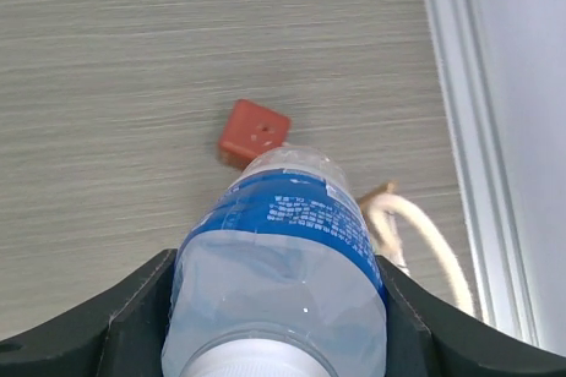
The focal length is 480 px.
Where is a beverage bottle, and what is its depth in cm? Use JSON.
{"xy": [275, 350], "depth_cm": 8.5}
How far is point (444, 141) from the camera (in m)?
0.551
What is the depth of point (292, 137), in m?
0.525
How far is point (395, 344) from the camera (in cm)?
10.3
